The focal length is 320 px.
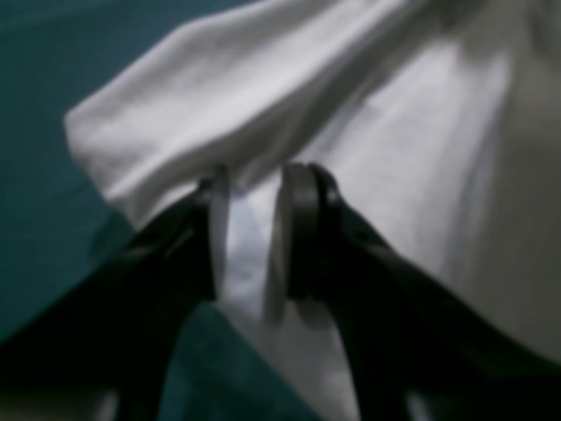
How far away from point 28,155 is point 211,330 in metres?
0.152

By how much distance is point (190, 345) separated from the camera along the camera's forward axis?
0.552 feet

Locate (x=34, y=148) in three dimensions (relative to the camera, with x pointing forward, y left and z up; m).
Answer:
(0.185, 0.149, 0.038)

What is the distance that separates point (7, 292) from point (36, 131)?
0.100 m

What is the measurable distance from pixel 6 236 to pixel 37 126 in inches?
2.77

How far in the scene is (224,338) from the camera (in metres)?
0.165

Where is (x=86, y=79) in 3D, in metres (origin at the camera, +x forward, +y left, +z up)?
(0.181, 0.114, 0.077)

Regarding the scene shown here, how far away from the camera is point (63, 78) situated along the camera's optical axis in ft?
0.599

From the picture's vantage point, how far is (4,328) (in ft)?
0.607

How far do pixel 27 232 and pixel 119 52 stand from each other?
12.1 centimetres

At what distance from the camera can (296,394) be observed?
0.155 m

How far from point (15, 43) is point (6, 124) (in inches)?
1.98

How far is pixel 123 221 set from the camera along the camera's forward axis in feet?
0.577

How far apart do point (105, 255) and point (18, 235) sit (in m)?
0.061

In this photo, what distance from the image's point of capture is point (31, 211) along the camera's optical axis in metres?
0.184

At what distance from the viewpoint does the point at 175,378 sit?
0.554 feet

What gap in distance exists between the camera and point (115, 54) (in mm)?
178

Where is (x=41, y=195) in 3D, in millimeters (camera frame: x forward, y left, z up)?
(183, 143, 9)
